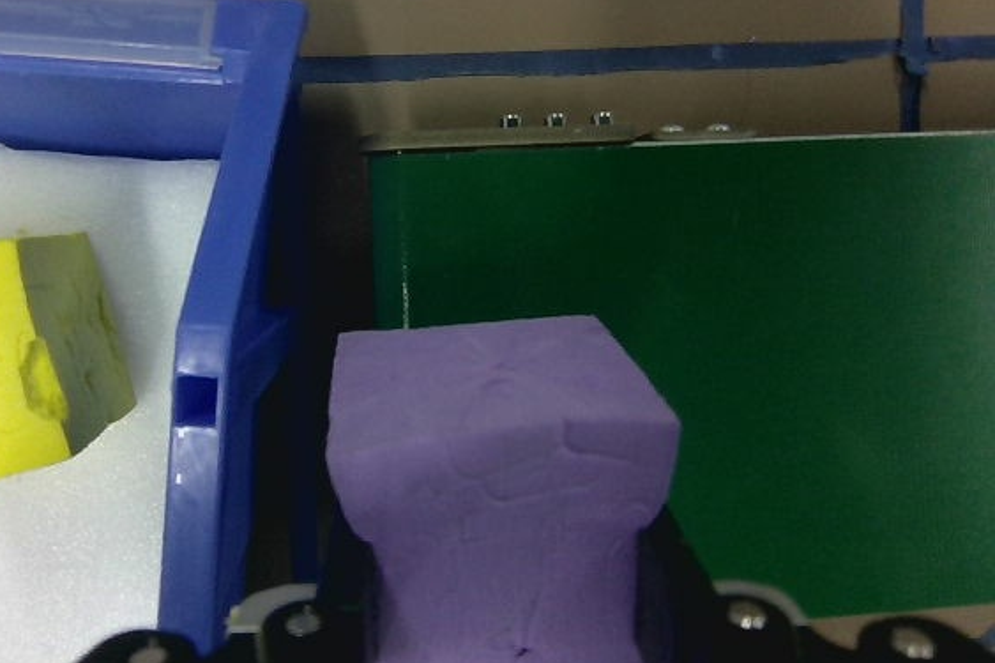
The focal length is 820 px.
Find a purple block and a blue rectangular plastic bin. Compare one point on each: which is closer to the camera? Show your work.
Purple block: at (502, 453), depth ≈ 14.1 cm
Blue rectangular plastic bin: at (140, 73), depth ≈ 23.8 cm
Comparison: 14.1 < 23.8
Closer to the camera: purple block
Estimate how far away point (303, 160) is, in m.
0.300
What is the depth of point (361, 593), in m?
0.119
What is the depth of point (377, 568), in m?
0.142
